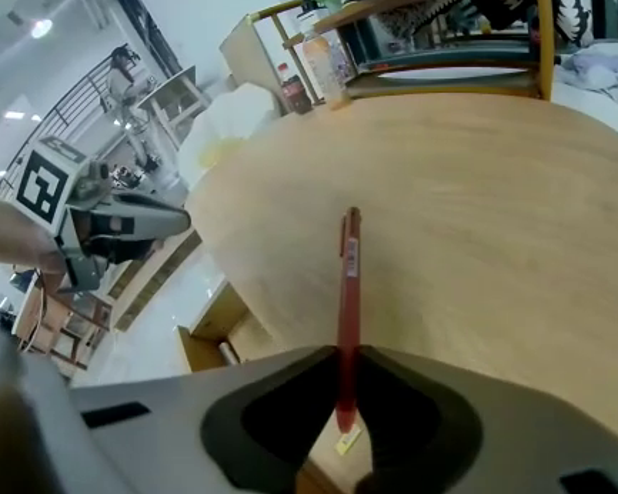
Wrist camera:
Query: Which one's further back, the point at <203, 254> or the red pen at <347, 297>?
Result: the point at <203, 254>
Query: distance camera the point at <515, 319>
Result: 95 millimeters
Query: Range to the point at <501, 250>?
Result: 124 millimeters
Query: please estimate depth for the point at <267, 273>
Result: 239 millimeters
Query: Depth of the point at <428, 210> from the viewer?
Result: 181 millimeters
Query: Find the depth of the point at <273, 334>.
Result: 186 millimeters
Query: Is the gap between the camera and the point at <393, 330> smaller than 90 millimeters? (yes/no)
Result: no
